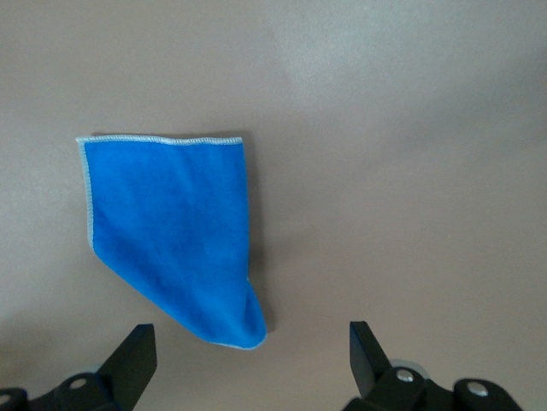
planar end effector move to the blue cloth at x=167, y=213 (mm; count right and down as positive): -104, -30
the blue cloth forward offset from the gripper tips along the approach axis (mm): 200
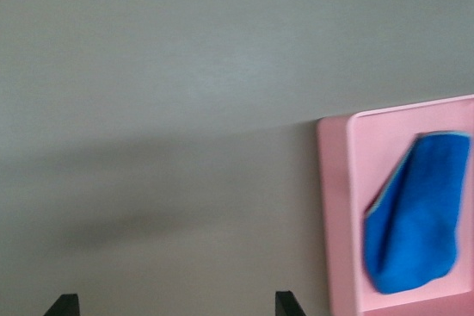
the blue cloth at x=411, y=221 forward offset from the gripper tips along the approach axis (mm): 267
